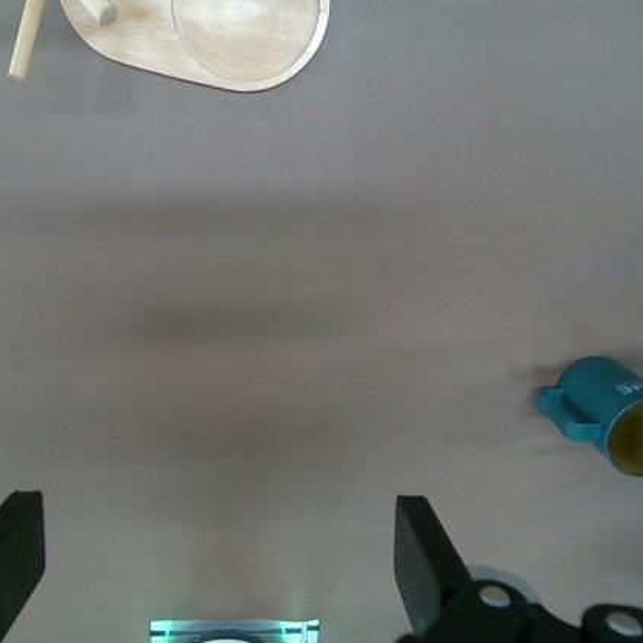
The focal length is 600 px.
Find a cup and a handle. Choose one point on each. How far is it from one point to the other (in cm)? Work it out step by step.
Cup: pixel (602, 405), depth ≈ 53.8 cm
Handle: pixel (557, 408), depth ≈ 56.3 cm
Gap in the image plane ≈ 3.0 cm
Depth gap = 56.3 - 53.8 = 2.5 cm
Total distance = sqrt(gap in the image plane^2 + depth gap^2) = sqrt(3.0^2 + 2.5^2) = 3.9 cm
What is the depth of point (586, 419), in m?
0.548
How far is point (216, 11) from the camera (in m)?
0.475
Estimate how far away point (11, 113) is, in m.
0.502
